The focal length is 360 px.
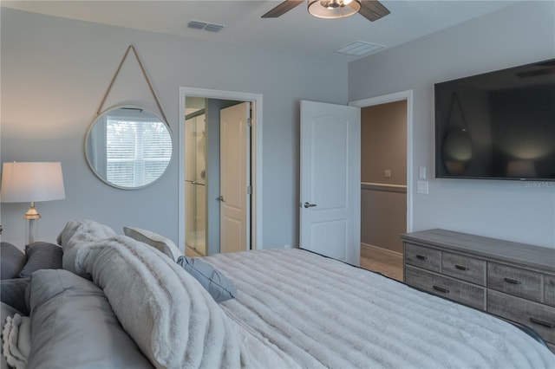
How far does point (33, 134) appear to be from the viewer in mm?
2893

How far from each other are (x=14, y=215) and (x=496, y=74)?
12.9 ft

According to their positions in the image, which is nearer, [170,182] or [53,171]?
[53,171]

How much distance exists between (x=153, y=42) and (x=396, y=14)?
2.14 meters

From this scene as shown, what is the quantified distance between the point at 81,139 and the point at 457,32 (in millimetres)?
3399

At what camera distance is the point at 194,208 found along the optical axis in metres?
5.60

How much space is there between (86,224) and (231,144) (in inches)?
98.6

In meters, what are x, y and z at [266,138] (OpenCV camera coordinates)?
(-0.12, -0.50, 3.93)

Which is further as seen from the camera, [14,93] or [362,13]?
[14,93]

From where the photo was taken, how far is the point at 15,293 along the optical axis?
1.37m

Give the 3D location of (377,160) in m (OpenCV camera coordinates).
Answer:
(1.59, -0.38, 5.75)

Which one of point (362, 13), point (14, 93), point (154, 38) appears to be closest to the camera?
point (362, 13)

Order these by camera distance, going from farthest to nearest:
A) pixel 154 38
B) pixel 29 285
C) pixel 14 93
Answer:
pixel 154 38 → pixel 14 93 → pixel 29 285

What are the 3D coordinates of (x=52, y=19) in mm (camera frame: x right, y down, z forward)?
(-1825, -1339, 2941)

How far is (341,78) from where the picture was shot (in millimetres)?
4406

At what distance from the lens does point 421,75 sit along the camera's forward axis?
3.57m

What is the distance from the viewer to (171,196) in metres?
3.45

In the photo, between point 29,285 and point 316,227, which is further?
point 316,227

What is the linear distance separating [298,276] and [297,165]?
2.31 metres

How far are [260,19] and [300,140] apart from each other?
134 centimetres

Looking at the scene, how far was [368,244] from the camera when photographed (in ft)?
19.2

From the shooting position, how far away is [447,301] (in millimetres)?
1637

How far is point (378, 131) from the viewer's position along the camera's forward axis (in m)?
5.73
